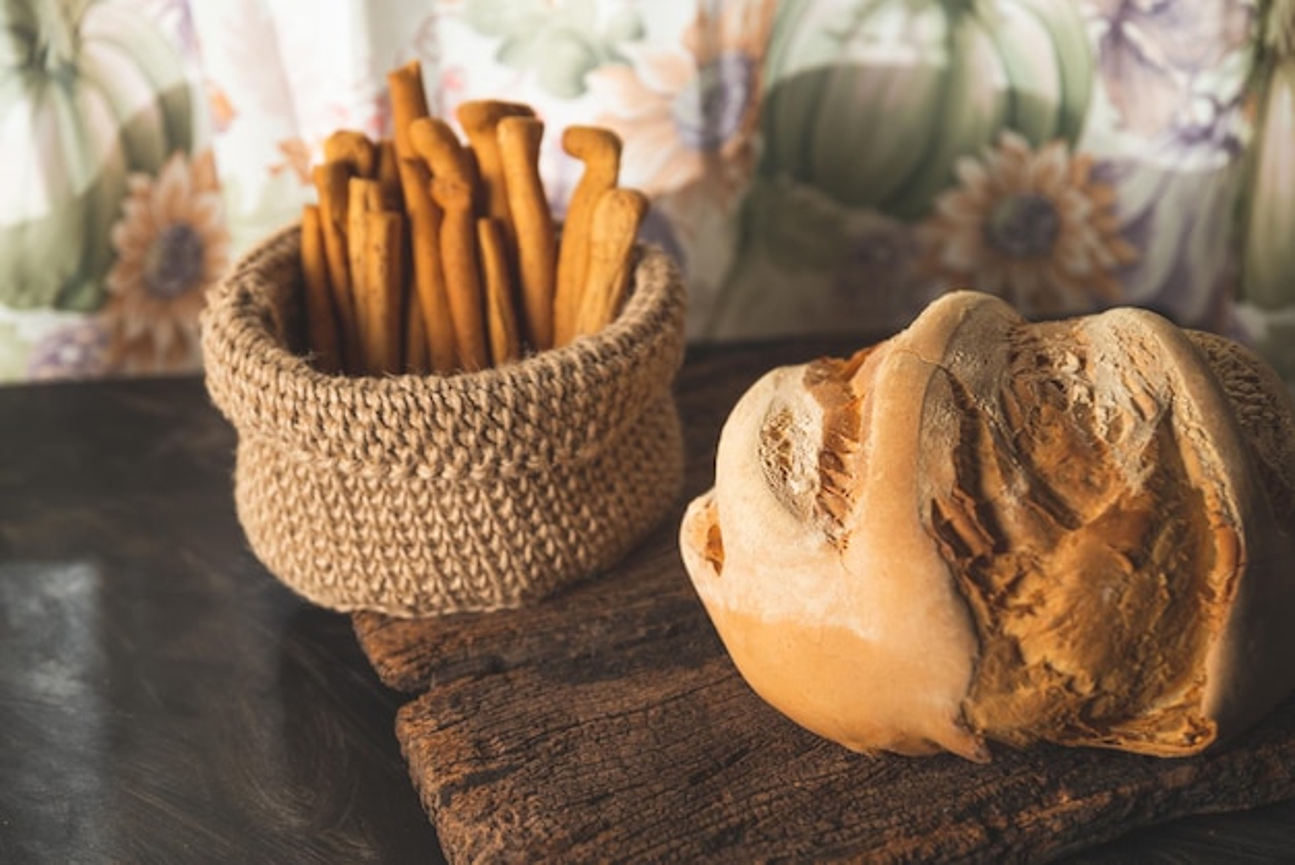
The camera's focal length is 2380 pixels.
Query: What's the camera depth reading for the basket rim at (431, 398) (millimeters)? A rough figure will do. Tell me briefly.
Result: Around 771 millimeters.
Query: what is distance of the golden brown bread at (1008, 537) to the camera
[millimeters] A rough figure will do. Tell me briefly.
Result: Depth: 702 millimeters.
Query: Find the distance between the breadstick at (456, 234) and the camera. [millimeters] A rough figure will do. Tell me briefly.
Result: Looks like 835 millimeters.
